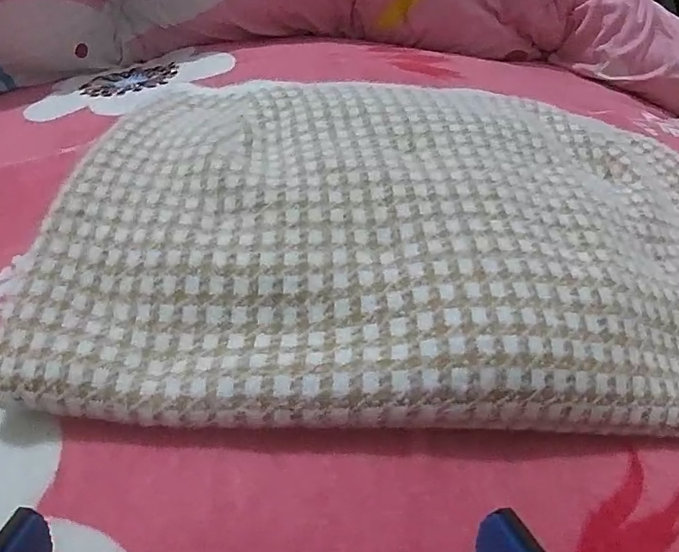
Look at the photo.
How far is point [619, 9] beyond point [467, 485] as seen from the camera in centimetres? Digits only.
39

Need the closer of point [544, 340] and point [380, 216] to the camera.
point [544, 340]

Which lies at the greater depth: point [246, 444] or point [646, 276]?
point [646, 276]

How far does point [298, 199] lie from the point of view of this shot in centimetres? Digits only.
27

need distance point [619, 9] to point [646, 276]
In centimetres, please. Digits only.
55

